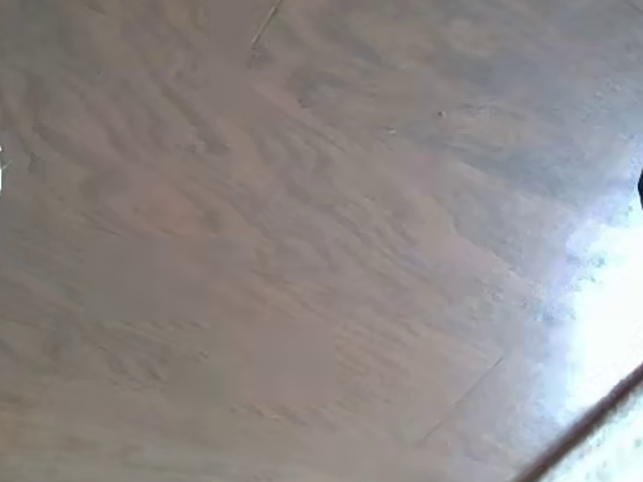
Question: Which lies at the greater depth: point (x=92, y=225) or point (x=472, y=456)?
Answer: Point (x=472, y=456)

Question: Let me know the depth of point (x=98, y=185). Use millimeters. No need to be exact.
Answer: ~472 millimetres

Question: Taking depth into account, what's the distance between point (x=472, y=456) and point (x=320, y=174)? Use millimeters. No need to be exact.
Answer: ~372 millimetres

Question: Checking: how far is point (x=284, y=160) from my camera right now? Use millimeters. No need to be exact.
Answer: ~494 millimetres

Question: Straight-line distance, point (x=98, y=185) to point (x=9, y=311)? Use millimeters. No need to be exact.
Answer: ~112 millimetres

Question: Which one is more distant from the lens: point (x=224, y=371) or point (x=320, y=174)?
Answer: Point (x=224, y=371)

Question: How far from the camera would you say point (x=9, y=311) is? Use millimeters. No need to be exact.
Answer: ~518 millimetres

